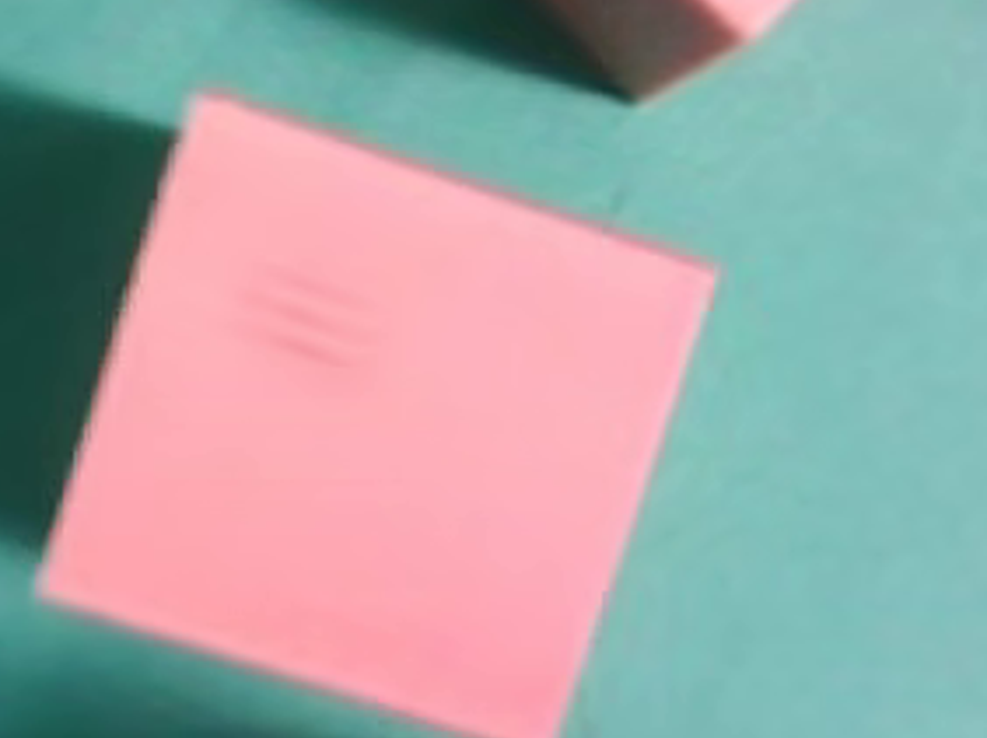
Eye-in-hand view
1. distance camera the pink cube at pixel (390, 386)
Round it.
4 inches
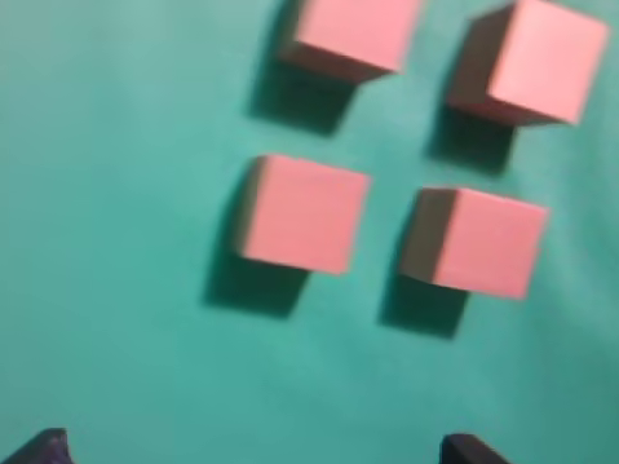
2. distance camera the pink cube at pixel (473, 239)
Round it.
7 inches
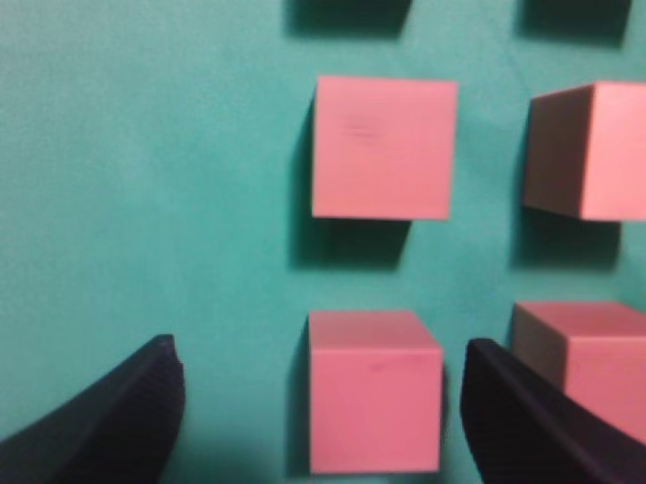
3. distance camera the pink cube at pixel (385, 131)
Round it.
4 inches
